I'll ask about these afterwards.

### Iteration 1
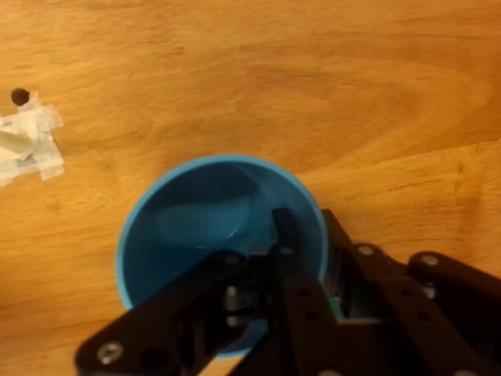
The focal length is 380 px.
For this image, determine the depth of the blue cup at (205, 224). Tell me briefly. Approximately 207 millimeters.

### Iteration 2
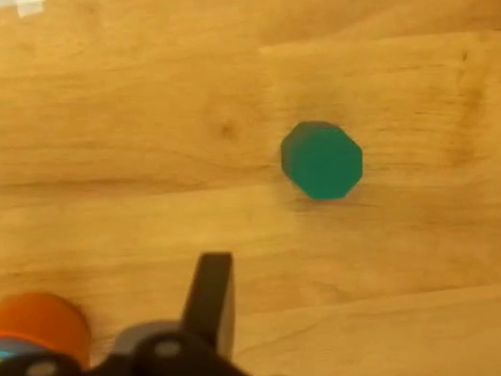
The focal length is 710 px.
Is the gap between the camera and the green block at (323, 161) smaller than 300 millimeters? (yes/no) no
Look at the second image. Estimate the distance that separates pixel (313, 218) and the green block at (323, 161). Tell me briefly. About 56 millimeters apart.
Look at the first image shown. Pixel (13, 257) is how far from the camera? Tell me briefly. Looks like 210 millimeters.
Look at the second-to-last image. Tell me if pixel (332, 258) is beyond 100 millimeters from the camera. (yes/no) yes
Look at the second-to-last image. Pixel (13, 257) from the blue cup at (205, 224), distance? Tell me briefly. Looks like 111 millimeters.
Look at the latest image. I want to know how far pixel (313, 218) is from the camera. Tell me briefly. 406 millimeters from the camera.
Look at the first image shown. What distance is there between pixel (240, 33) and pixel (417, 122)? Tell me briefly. About 114 millimeters.
